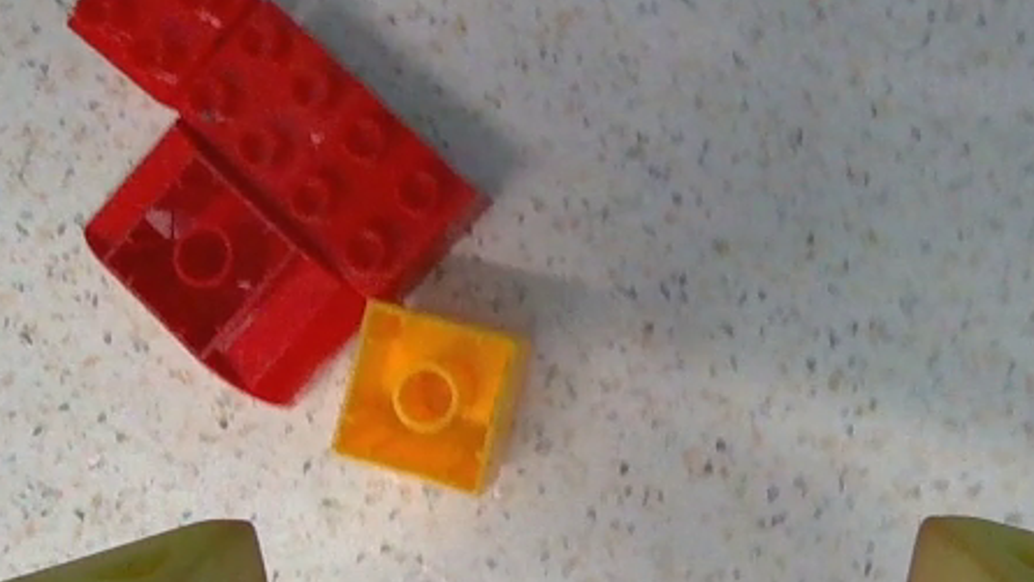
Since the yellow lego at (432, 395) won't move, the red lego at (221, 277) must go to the right in the image to meet it.
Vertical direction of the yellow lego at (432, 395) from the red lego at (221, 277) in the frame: down
